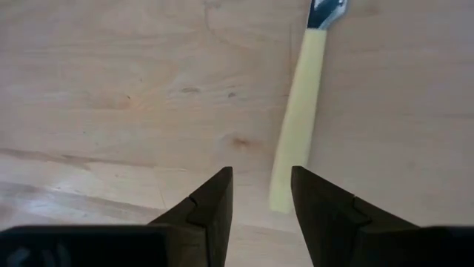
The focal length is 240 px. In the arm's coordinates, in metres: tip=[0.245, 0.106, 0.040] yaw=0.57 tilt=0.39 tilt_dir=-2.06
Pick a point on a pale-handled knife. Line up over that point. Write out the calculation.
Pale-handled knife: at (296, 141)
Going straight down, the gripper lands at: (280, 130)
Gap right in the image ≈ 0.011 m
Gap up in the image ≈ -0.005 m
Image right, in the arm's axes = (cos(yaw), sin(yaw)) = (cos(0.57), sin(0.57)) = (0.842, 0.540)
Image up, in the arm's axes = (-sin(yaw), cos(yaw)) = (-0.540, 0.842)
Move = gap right · image right + gap up · image up = 0.011 · (0.842, 0.540) + (-0.005) · (-0.540, 0.842) = (0.012, 0.002) m
Target = tip + move = (0.245, 0.106) + (0.012, 0.002) = (0.257, 0.108) m
Distance to move = √(0.012² + 0.002²) = 0.012 m
Lined up already (within 0.02 m)? 0.012 < 0.02, so yes
